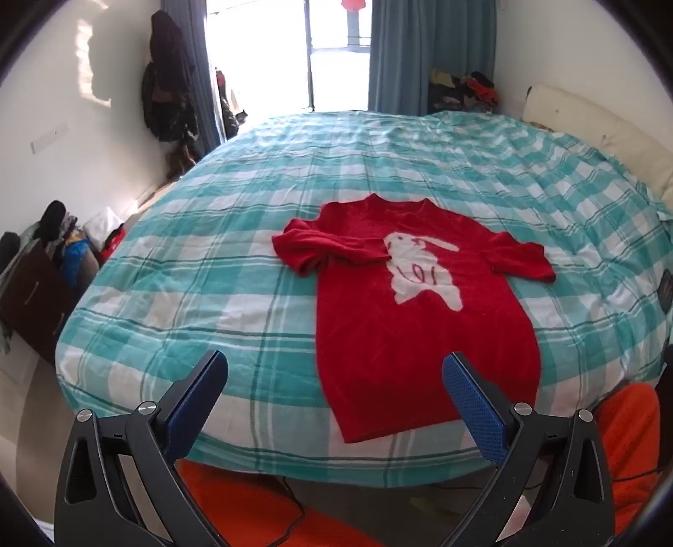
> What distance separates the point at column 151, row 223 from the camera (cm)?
~61.0 centimeters
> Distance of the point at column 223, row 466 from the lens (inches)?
~9.6 inches
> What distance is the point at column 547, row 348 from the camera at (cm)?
~24.7 centimeters
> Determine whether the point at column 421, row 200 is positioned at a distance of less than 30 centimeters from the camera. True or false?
false
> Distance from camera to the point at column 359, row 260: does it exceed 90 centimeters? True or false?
false
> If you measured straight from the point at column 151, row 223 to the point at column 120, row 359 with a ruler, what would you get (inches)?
~18.2 inches
